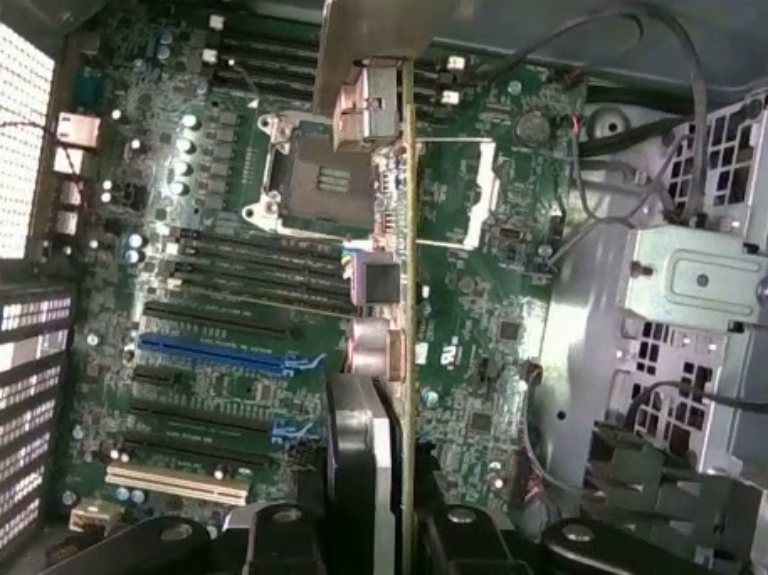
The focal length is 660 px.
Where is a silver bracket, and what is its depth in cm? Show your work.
Pixel: (689, 278)
Edges: (705, 328), (720, 233)
Size in pixels = sqrt((720 - 705)**2 + (328 - 233)**2) = 96 px
Actual size ~ 4.7 cm
Depth = focal length * actual size / size in pixels = 660 * 4.7 / 96 = 32.3 cm
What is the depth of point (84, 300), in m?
0.408
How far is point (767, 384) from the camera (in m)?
0.329
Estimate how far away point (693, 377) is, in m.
0.350
